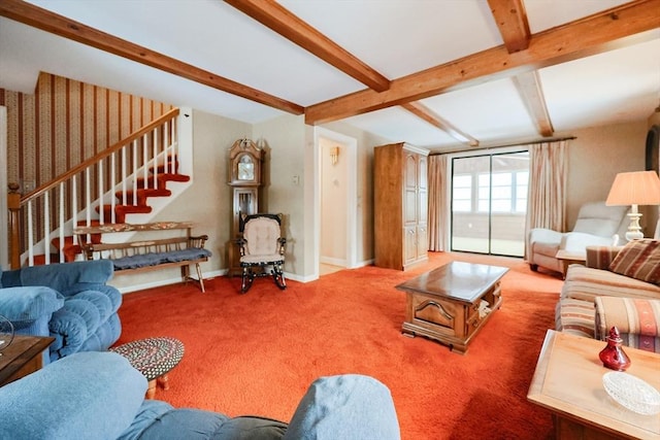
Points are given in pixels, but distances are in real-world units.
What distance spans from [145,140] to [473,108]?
425cm

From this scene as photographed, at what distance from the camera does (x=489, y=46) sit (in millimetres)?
2324

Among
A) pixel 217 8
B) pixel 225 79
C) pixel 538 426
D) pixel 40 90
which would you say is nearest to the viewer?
pixel 538 426

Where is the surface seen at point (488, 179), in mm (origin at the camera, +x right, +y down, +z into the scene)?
(3242, -824, 5773)

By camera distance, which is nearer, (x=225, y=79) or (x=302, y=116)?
(x=225, y=79)

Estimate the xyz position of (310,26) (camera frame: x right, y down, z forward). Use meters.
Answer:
(-0.14, -1.40, 2.04)

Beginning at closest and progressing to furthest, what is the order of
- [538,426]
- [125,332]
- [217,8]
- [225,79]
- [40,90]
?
1. [538,426]
2. [217,8]
3. [125,332]
4. [225,79]
5. [40,90]

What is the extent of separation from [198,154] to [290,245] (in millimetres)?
1781

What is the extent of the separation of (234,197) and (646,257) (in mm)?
4157

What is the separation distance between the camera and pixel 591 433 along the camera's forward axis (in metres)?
0.86

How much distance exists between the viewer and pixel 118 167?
402 cm

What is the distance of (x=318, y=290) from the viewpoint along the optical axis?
346 cm

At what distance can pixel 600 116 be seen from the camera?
407cm

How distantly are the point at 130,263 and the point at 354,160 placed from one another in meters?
3.33

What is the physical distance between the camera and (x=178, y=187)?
3.70m

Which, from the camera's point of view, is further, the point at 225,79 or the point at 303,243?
the point at 303,243

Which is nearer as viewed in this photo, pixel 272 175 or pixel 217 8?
pixel 217 8

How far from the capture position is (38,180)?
3.46 meters

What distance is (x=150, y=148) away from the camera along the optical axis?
4.25 m

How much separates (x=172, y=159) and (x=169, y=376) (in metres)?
2.90

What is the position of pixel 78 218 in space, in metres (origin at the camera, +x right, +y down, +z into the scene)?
(-3.07, -0.01, 3.45)

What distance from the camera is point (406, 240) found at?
15.1 ft

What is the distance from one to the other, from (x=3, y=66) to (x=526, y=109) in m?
5.76
